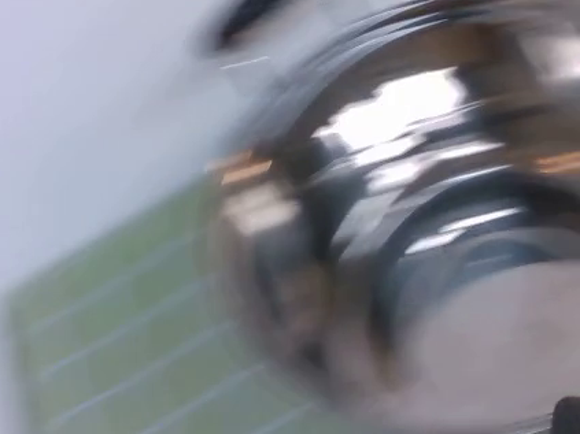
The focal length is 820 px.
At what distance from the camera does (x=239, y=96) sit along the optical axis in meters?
0.593

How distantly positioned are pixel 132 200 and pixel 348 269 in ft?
0.718

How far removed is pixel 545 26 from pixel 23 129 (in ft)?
1.102

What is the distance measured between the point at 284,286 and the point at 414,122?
4.93 inches

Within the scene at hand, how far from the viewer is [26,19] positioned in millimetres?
496

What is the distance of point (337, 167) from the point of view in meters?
0.469

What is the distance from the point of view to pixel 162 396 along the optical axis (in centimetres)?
53.3

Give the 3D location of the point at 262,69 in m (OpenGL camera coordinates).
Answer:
(-0.019, 0.104, -0.581)

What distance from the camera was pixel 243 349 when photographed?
0.527 m

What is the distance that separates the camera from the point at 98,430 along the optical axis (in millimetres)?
541

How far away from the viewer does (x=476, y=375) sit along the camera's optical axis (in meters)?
0.442

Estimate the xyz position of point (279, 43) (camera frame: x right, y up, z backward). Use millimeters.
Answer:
(-7, 120, -568)

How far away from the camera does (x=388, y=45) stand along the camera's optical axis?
43.9cm

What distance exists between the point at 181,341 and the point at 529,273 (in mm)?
233

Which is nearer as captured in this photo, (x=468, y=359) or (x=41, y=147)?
(x=468, y=359)

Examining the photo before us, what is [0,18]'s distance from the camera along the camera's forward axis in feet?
1.607

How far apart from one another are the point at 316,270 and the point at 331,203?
0.135ft

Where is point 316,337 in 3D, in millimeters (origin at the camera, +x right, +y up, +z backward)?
(14, -64, -430)

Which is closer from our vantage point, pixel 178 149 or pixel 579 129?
pixel 579 129

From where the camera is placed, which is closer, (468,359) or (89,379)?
(468,359)
